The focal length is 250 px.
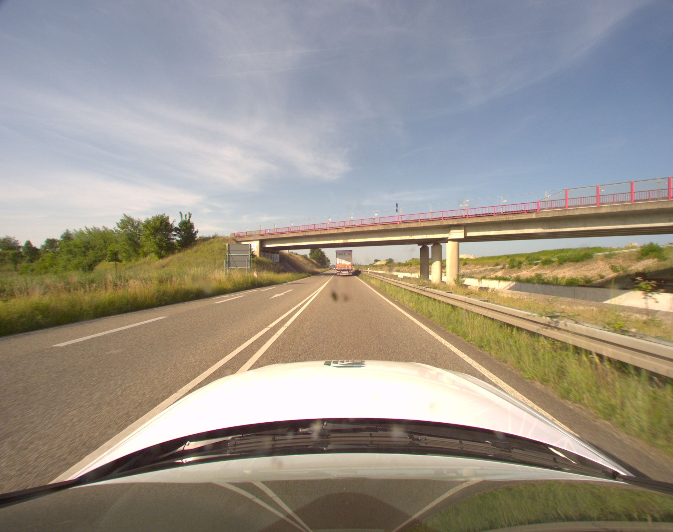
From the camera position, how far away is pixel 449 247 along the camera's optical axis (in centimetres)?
2872

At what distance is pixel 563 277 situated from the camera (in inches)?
1880

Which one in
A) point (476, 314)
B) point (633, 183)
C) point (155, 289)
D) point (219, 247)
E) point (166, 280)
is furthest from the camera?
point (219, 247)

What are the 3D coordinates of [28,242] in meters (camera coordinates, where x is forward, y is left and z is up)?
(75.35, 93.60, 6.48)

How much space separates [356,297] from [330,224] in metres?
23.5

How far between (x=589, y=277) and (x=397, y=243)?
36241 mm

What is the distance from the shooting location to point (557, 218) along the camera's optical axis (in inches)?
934

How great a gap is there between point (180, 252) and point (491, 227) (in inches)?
1752

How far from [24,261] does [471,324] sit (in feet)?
395

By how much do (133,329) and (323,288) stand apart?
471 inches

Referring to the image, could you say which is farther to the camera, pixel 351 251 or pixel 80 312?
pixel 351 251

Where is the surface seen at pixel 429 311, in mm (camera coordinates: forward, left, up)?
(7670, -2685, -1407)

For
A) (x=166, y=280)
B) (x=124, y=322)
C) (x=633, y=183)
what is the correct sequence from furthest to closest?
(x=633, y=183)
(x=166, y=280)
(x=124, y=322)

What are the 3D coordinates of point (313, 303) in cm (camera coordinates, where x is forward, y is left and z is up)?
(1064, 117, -164)

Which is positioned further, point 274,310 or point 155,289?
point 155,289

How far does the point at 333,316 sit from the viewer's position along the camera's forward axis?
7.83m

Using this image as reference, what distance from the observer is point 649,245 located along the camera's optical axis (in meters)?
42.2

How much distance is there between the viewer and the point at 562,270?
52.0 m

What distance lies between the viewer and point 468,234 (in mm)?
27651

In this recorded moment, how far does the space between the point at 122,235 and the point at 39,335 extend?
52.8m

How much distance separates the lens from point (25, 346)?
207 inches

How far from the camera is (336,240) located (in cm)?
3612

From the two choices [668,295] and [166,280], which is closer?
[166,280]
